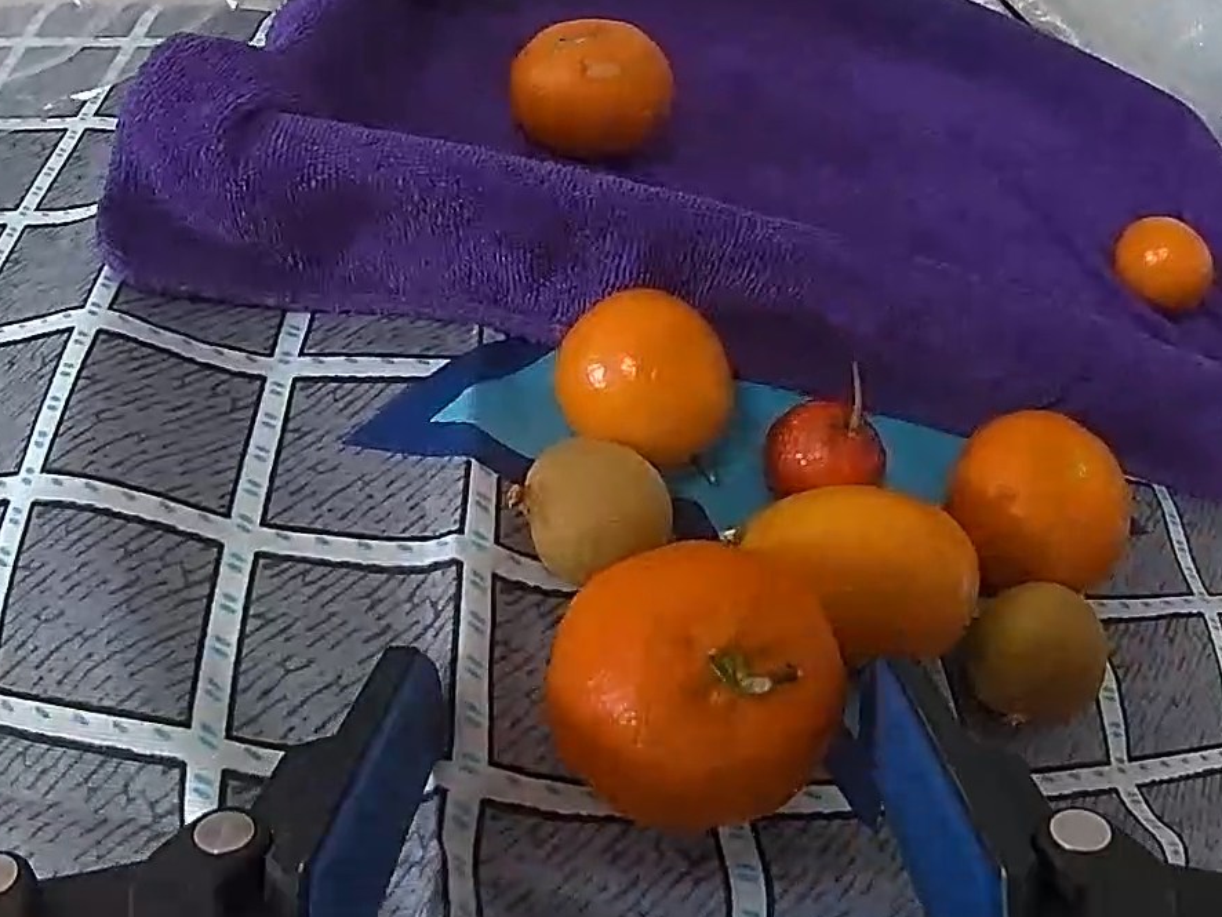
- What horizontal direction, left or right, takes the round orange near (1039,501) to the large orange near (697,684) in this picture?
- Left.
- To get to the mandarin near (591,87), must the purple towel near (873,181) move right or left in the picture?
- Left.
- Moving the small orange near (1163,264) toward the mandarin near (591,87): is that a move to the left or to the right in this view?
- Left.
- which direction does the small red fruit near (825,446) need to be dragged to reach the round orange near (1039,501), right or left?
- Right.
